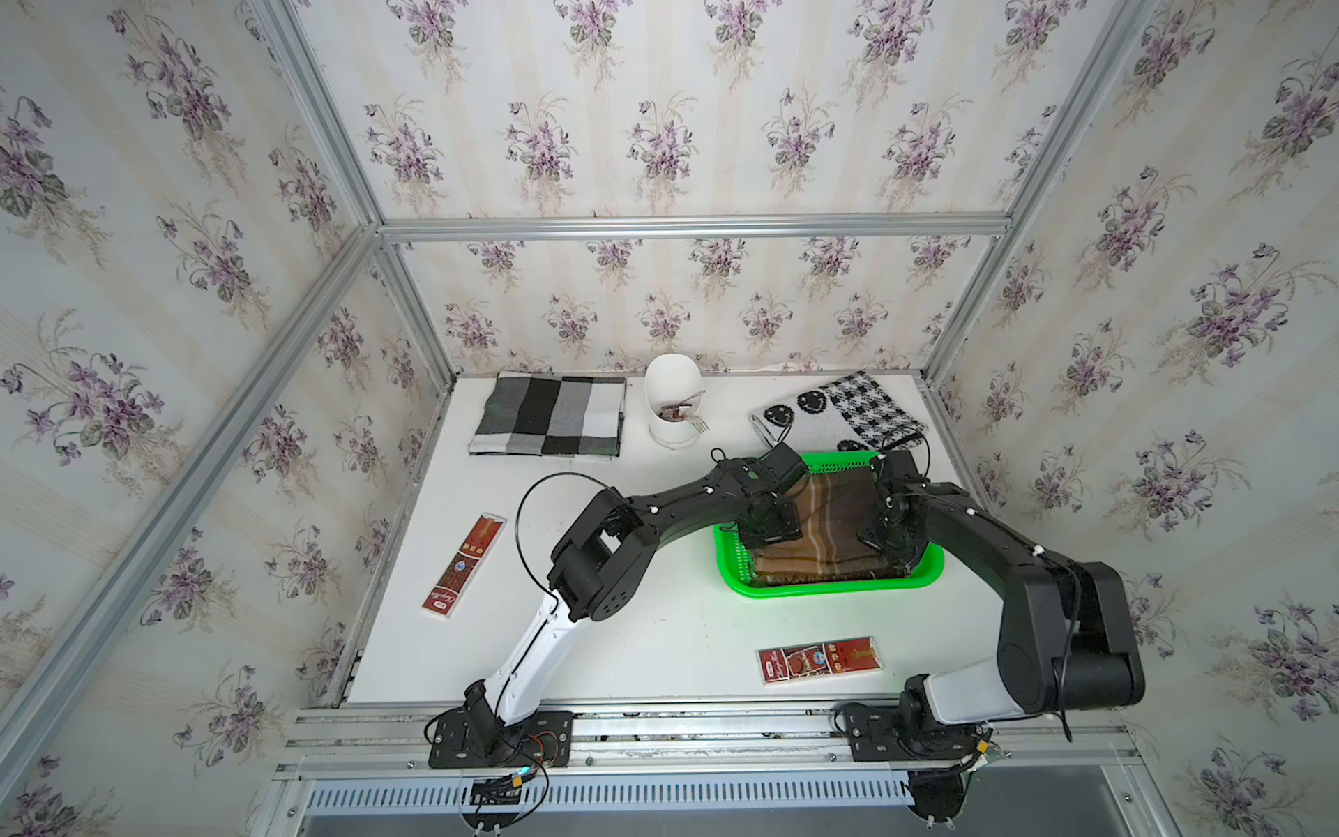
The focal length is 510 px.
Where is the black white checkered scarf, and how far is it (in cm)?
(525, 414), 112.2 cm
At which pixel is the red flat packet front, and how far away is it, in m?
(852, 655), 0.809 m
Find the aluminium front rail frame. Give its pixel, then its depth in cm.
(634, 758), 73.7 cm
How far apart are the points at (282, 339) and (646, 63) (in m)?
0.686
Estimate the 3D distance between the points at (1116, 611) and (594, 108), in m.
0.942
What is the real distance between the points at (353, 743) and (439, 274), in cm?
84.3
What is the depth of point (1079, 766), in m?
0.747
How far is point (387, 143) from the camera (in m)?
0.861
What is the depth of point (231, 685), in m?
0.662
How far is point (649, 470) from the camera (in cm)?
109.0
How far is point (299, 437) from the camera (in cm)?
79.4
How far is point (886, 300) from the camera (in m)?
1.137
